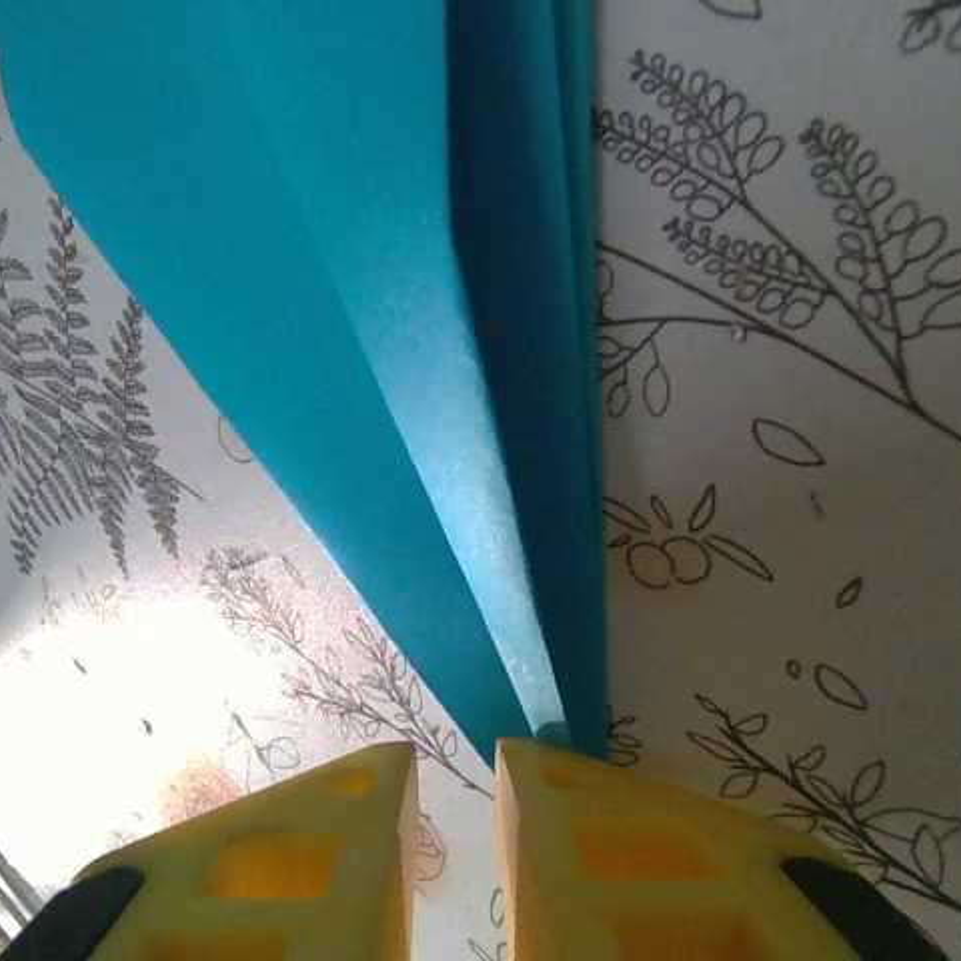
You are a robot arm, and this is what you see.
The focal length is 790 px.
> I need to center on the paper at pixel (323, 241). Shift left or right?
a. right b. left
b.
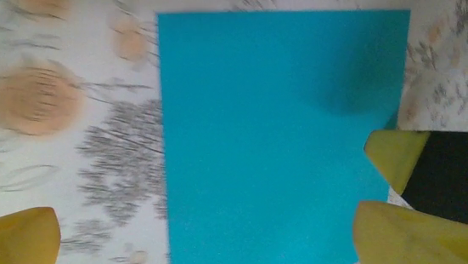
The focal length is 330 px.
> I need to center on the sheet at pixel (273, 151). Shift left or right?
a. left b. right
b.
